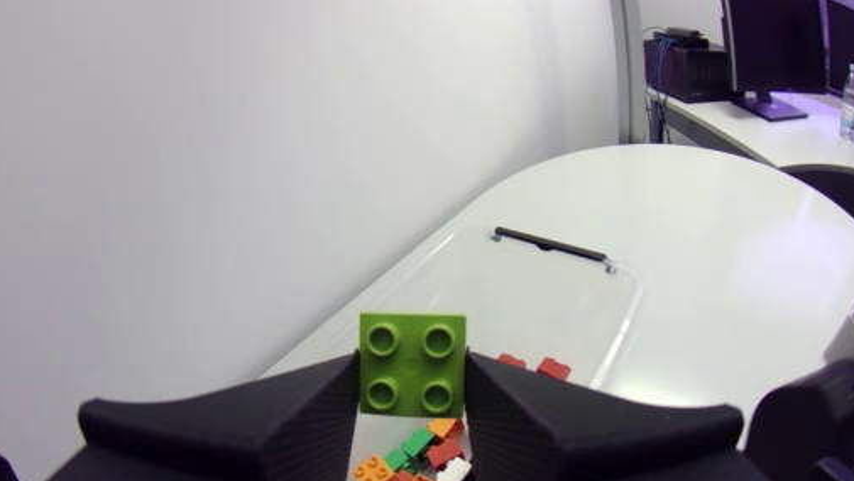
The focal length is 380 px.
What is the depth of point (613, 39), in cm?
118.1
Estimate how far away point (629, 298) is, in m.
0.24
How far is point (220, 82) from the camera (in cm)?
37.9
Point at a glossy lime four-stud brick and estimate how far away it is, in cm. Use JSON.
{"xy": [411, 356], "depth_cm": 11.1}
